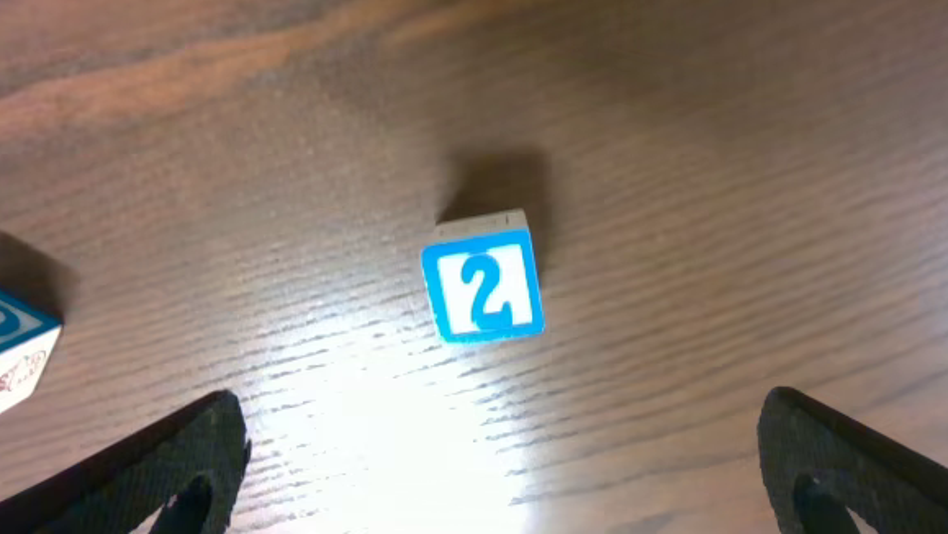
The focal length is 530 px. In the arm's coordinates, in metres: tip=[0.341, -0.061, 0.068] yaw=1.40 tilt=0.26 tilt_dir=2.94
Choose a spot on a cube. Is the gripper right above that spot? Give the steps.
Cube: pixel (478, 257)
Going straight down, the gripper lands at: (493, 333)
Offset right in the picture ≈ -0.005 m
Offset up in the picture ≈ 0.022 m
Picture right, in the arm's axes = (cos(yaw), sin(yaw)) = (cos(1.40), sin(1.40)) = (0.170, 0.985)
Picture up, in the arm's axes = (-sin(yaw), cos(yaw)) = (-0.985, 0.170)
Move = offset right × picture right + offset up × picture up = -0.005 × (0.170, 0.985) + 0.022 × (-0.985, 0.170) = (-0.023, -0.001) m
Goal = tip + move = (0.341, -0.061) + (-0.023, -0.001) = (0.318, -0.062) m
Distance to move = √((-0.023)² + (-0.001)²) = 0.023 m
Lined up (within 0.02 m)? 0.023 ≥ 0.02, so no
